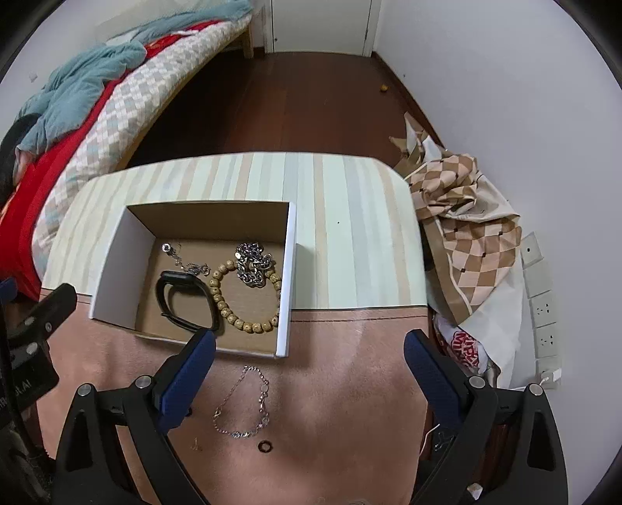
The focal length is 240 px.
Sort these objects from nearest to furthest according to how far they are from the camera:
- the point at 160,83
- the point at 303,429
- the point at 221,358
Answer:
the point at 303,429 < the point at 221,358 < the point at 160,83

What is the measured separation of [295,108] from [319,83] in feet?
1.242

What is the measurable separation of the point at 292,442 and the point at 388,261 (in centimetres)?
20.7

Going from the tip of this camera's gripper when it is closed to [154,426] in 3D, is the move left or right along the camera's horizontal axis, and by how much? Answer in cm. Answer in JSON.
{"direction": "left", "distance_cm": 4.5}

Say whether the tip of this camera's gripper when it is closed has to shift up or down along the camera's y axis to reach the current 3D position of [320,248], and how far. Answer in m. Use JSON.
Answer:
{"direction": "up", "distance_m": 0.053}

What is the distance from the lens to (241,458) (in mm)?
166

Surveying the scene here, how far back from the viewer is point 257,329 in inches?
8.33

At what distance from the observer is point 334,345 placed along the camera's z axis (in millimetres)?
214

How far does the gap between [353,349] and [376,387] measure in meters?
0.045

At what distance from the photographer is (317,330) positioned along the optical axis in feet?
0.718

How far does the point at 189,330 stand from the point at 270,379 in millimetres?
93

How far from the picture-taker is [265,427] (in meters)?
0.181

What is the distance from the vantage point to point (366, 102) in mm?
1115

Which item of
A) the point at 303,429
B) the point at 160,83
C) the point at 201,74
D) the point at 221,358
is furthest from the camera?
the point at 201,74

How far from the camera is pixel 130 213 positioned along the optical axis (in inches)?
7.59

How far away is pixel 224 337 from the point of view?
211 mm

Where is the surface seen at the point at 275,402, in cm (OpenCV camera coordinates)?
(-3.1, 12.6, 19.2)

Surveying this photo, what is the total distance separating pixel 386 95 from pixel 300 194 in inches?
55.61

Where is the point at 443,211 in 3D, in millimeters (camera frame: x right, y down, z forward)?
(345, -135, 537)

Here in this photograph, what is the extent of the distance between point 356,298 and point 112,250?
0.245m

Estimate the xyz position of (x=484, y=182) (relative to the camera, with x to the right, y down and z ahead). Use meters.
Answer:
(0.550, -0.257, 0.571)

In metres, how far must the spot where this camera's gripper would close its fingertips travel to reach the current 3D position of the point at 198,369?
0.065

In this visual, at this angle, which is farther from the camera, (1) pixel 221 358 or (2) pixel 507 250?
(2) pixel 507 250

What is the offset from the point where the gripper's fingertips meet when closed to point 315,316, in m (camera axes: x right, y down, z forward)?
(0.005, 0.013, 0.095)

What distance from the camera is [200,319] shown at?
216 mm

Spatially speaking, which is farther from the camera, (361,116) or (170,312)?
(361,116)

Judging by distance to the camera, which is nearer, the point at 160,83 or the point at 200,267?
the point at 200,267
